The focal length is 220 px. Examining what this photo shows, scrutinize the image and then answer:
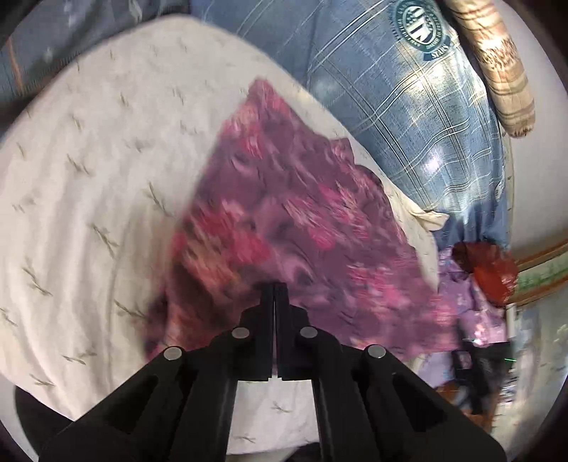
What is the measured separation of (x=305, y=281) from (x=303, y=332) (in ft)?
0.331

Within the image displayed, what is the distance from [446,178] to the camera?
1.461ft

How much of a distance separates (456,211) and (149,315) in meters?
0.781

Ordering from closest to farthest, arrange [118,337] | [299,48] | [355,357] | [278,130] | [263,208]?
[355,357] → [118,337] → [263,208] → [278,130] → [299,48]

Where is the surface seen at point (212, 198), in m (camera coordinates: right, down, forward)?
(-0.048, -0.026, 0.163)

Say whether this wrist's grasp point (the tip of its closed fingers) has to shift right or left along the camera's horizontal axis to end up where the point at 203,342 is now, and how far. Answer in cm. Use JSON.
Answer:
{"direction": "left", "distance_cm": 4.6}

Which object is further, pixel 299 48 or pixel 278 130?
pixel 299 48

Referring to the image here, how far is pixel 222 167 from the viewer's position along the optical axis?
0.177 meters

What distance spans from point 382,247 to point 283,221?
0.172 meters

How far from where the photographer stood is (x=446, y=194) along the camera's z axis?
48.0 centimetres

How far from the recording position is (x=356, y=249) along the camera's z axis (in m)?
0.240

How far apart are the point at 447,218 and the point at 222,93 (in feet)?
2.111

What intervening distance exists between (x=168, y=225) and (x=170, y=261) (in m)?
0.026

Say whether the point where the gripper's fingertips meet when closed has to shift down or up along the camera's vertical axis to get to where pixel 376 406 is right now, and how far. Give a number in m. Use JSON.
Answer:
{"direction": "down", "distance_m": 0.017}

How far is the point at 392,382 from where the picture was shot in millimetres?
50

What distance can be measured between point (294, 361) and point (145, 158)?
0.551ft

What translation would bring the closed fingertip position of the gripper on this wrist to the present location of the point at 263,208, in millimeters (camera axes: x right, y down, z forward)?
(-9, -54, 47)

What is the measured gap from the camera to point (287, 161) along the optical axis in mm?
215

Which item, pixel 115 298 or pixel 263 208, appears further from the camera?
pixel 263 208

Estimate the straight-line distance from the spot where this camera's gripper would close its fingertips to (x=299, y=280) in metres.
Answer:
0.049

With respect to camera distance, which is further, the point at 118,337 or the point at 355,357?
the point at 118,337

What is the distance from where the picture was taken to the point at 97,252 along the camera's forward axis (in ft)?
0.349

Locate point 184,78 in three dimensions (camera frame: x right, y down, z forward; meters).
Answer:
(-0.101, -0.171, 0.183)

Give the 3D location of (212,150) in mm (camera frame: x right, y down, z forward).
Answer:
(-57, -74, 183)

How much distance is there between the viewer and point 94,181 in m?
0.113

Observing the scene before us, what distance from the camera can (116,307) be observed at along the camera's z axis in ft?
0.347

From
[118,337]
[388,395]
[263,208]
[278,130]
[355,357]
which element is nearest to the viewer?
[388,395]
